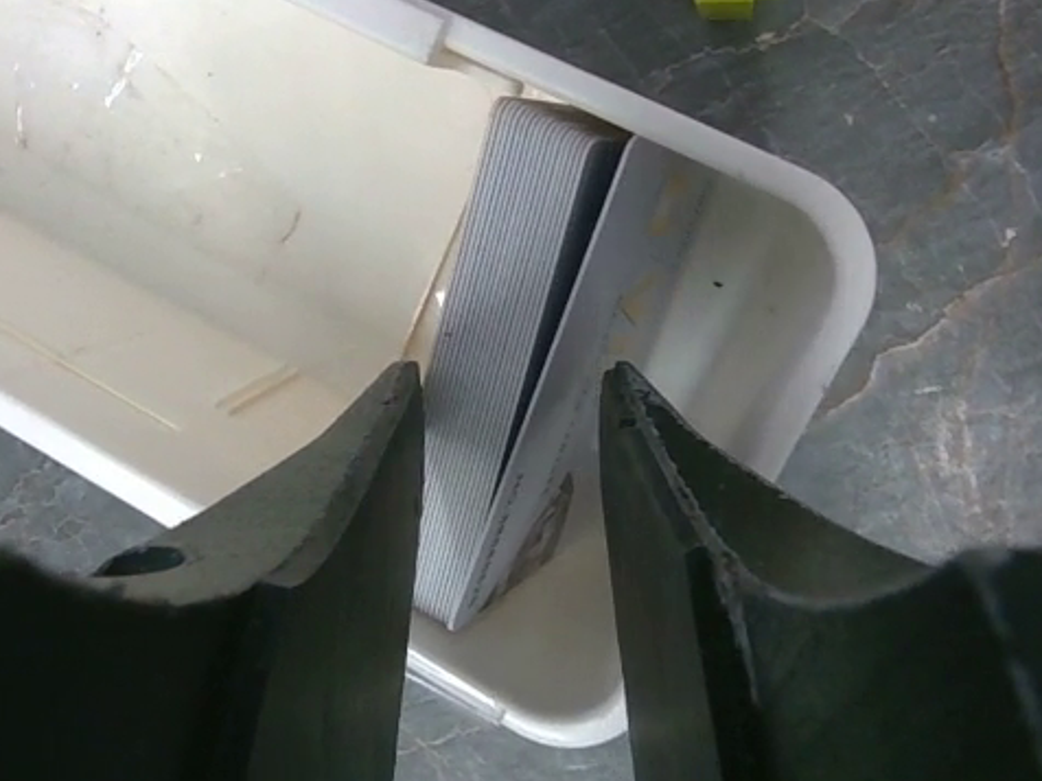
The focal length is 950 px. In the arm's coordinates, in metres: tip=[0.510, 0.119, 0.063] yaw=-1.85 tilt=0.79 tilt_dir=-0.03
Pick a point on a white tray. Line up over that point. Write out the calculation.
White tray: at (31, 117)
Spot straight below the gripper: (510, 380)
Gap right in the image ≈ -0.128 m
Gap up in the image ≈ 0.043 m
Image right, in the arm's axes = (cos(yaw), sin(yaw)) = (cos(-1.85), sin(-1.85)) = (-0.276, -0.961)
Image up, in the arm's axes = (-sin(yaw), cos(yaw)) = (0.961, -0.276)
Move = gap right × image right + gap up × image up = -0.128 × (-0.276, -0.961) + 0.043 × (0.961, -0.276) = (0.077, 0.111) m
Goal = tip + move = (0.510, 0.119) + (0.077, 0.111) = (0.587, 0.230) m
Length of the move = √(0.077² + 0.111²) = 0.135 m
Already lined up (within 0.02 m)? 0.135 ≥ 0.02, so no
